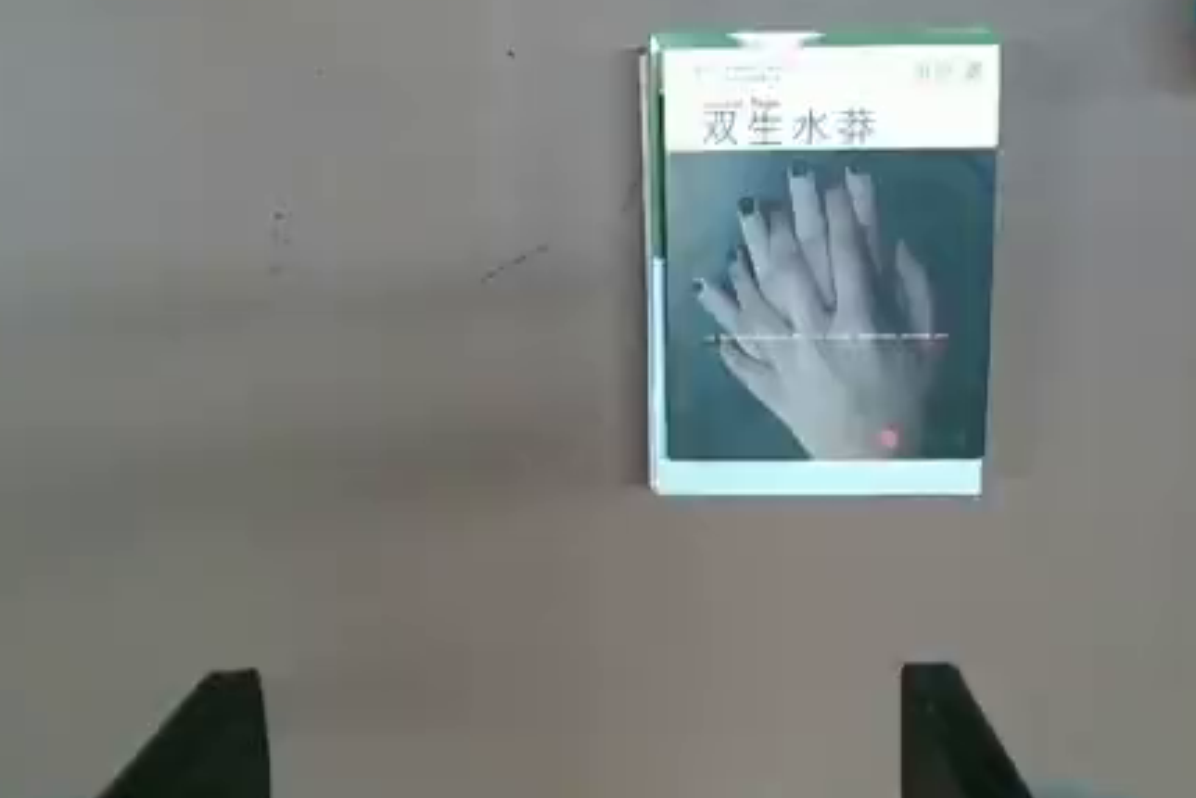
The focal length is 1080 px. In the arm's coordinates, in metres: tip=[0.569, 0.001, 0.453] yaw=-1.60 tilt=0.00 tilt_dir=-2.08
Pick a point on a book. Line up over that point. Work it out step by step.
Book: at (821, 259)
Going straight down, the gripper lands at: (637, 298)
Offset right in the image: about 0.094 m
Offset up in the image: about 0.025 m
Image right, in the arm's axes = (cos(yaw), sin(yaw)) = (cos(-1.60), sin(-1.60)) = (-0.029, -1.000)
Image up, in the arm's axes = (-sin(yaw), cos(yaw)) = (1.000, -0.029)
Move = offset right * image right + offset up * image up = 0.094 * (-0.029, -1.000) + 0.025 * (1.000, -0.029) = (0.022, -0.095) m
New position = tip + move = (0.569, 0.001) + (0.022, -0.095) = (0.591, -0.094) m
Length of the move = sqrt(0.022^2 + (-0.095)^2) = 0.098 m
Lined up before moving (within 0.02 m)? 0.098 >= 0.02, so no
